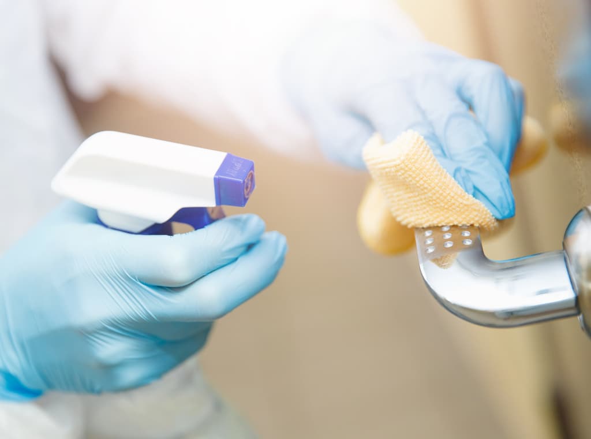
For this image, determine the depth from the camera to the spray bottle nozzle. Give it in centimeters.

44.2 cm

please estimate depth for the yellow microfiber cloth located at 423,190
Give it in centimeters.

43.0 cm

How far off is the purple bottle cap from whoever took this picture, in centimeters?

42.2 cm

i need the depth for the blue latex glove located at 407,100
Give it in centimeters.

51.1 cm

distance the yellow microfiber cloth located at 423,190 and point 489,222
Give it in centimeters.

3.9 cm

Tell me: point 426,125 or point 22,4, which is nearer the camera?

point 426,125

